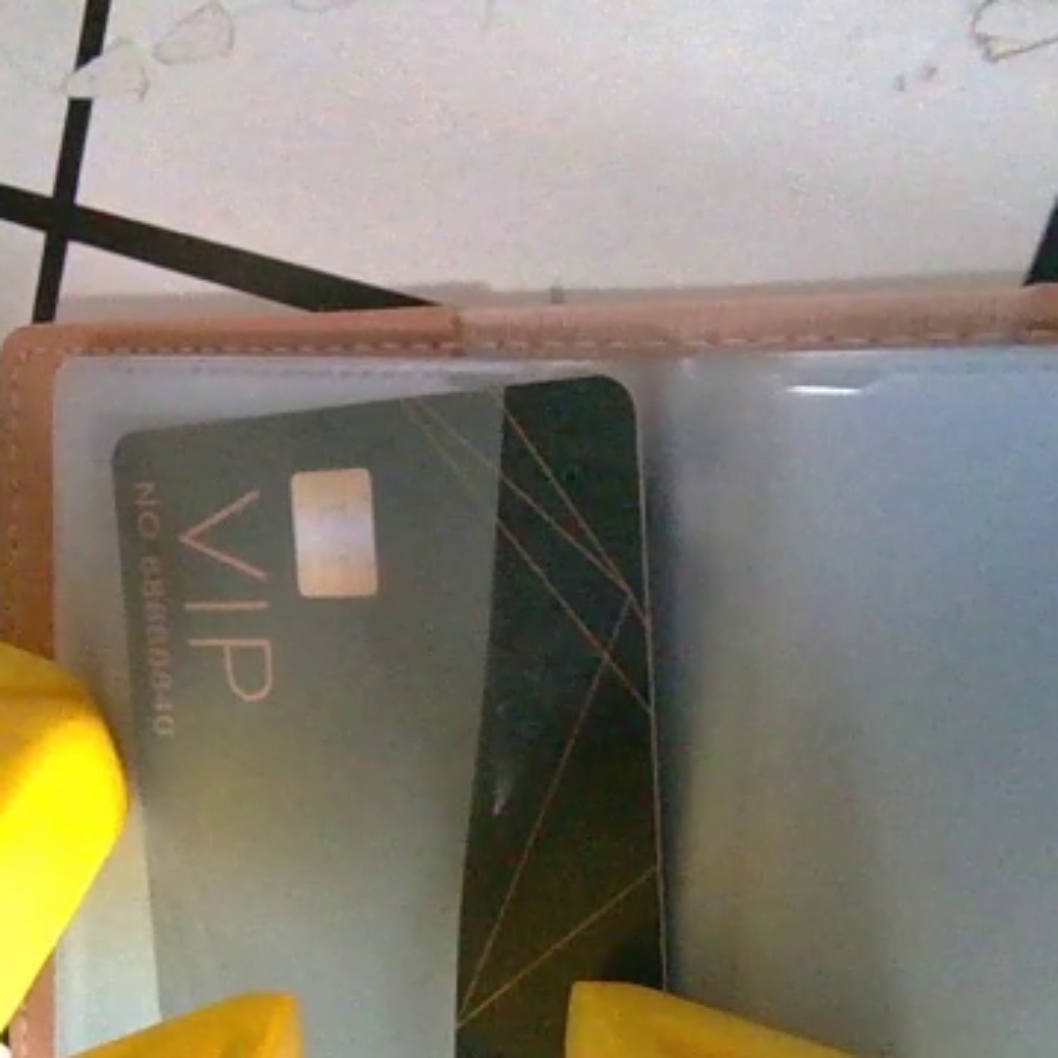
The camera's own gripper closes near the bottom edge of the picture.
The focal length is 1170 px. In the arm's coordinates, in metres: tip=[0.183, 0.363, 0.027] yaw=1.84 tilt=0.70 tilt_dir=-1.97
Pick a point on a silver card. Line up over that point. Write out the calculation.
Silver card: pixel (325, 761)
Going straight down, the gripper lands at: (481, 1021)
Error right in the picture ≈ -0.015 m
Error up in the picture ≈ 0.022 m
Picture right, in the arm's axes = (cos(yaw), sin(yaw)) = (cos(1.84), sin(1.84)) = (-0.266, 0.964)
Picture up, in the arm's axes = (-sin(yaw), cos(yaw)) = (-0.964, -0.266)
Move = error right × picture right + error up × picture up = -0.015 × (-0.266, 0.964) + 0.022 × (-0.964, -0.266) = (-0.017, -0.020) m
Goal = tip + move = (0.183, 0.363) + (-0.017, -0.020) = (0.166, 0.343) m
Length of the move = √((-0.017)² + (-0.020)²) = 0.026 m
Lined up already (within 0.02 m)? 0.026 ≥ 0.02, so no
